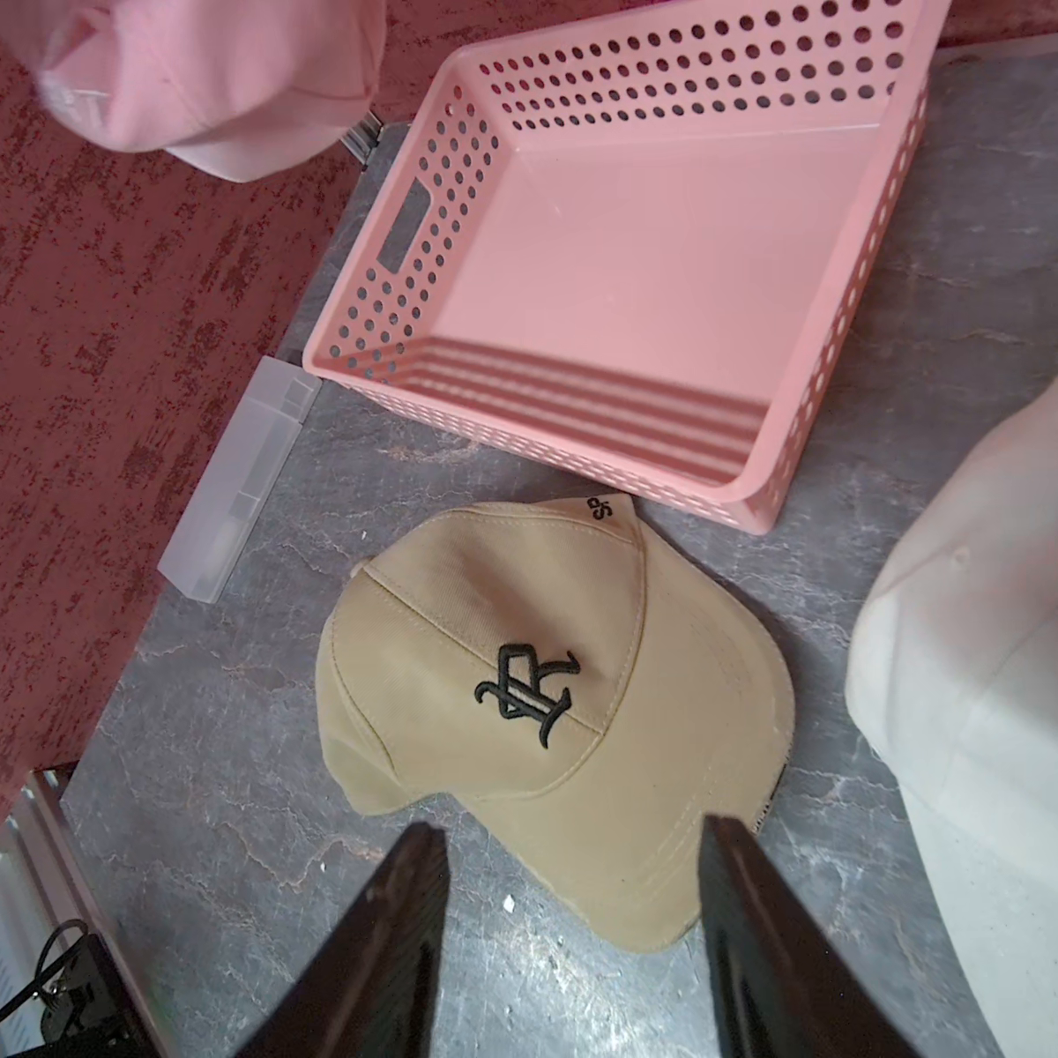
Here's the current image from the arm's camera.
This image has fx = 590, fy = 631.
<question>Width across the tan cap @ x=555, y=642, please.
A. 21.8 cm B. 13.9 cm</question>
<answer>A</answer>
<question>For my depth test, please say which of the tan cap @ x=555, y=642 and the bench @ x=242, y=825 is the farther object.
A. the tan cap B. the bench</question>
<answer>B</answer>
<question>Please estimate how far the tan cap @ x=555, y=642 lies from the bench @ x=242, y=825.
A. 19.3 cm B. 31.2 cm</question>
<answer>B</answer>
